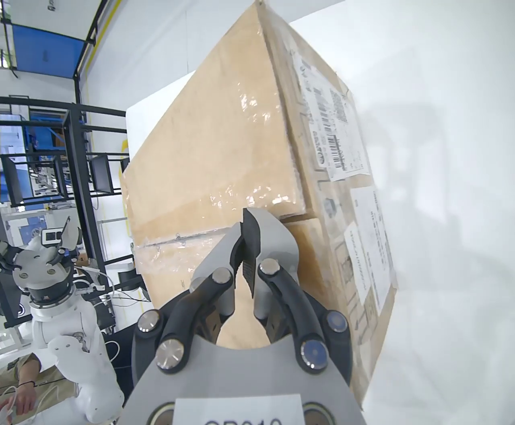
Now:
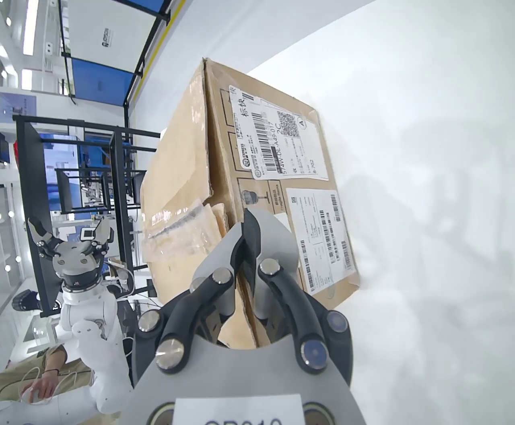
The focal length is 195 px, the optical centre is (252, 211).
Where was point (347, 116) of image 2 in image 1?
[362, 105]
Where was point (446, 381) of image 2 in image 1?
[450, 362]
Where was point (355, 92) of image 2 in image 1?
[373, 79]
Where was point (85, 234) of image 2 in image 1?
[47, 237]
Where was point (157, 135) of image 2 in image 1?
[121, 113]
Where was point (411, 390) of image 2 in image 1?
[416, 371]
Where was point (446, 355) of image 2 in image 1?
[452, 340]
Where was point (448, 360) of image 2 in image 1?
[453, 344]
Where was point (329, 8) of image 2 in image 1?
out of view
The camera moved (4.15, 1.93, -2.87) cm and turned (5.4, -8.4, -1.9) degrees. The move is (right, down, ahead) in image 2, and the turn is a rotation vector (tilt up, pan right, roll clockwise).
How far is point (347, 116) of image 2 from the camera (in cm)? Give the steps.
In image 1: (362, 105)
Lens distortion: too large to triangulate
Estimated depth ≈ 22.0 cm
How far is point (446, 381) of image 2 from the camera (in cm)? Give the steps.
In image 1: (450, 362)
Lens distortion: too large to triangulate
Estimated depth ≈ 16.3 cm
